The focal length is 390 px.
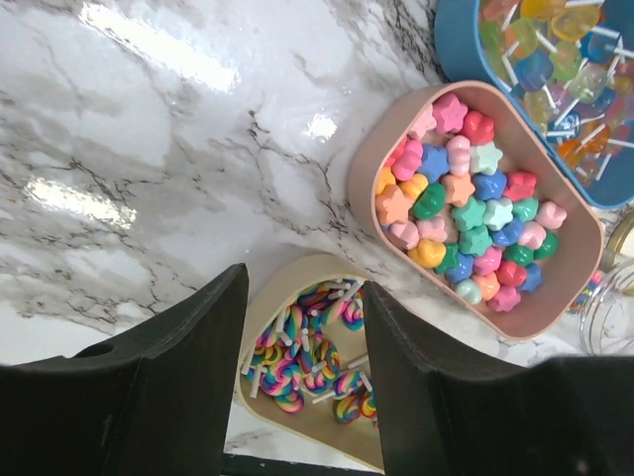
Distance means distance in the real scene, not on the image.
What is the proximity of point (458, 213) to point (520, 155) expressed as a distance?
0.053m

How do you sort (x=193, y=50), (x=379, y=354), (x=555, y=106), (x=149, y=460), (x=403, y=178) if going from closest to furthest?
(x=149, y=460) → (x=379, y=354) → (x=193, y=50) → (x=403, y=178) → (x=555, y=106)

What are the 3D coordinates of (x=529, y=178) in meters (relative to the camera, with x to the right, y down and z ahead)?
(0.139, -0.042, 0.255)

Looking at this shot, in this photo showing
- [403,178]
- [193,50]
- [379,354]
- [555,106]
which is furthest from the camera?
[555,106]

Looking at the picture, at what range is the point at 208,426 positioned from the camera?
10.2 centimetres

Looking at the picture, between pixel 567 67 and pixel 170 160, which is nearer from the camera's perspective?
pixel 170 160

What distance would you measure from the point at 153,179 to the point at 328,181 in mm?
99

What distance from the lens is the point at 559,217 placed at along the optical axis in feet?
0.891

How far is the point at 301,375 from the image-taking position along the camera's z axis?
26.2 centimetres

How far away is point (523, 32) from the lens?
8.67 inches

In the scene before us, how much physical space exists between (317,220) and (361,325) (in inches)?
3.08

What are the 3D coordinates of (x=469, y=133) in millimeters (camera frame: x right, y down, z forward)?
(90, -66, 233)

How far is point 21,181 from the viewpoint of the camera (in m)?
0.187

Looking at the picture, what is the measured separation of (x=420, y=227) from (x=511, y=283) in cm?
9.3

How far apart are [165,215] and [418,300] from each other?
0.184 metres

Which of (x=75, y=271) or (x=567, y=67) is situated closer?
(x=75, y=271)

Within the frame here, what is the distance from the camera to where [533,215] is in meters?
0.274

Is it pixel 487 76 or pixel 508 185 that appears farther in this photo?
pixel 508 185

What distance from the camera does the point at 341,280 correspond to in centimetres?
21.8

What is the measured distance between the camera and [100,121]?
18.9 centimetres

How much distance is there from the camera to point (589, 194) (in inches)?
10.73

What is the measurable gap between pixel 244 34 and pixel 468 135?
0.460 feet

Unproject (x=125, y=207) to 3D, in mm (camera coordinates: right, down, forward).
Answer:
(-103, -19, 205)
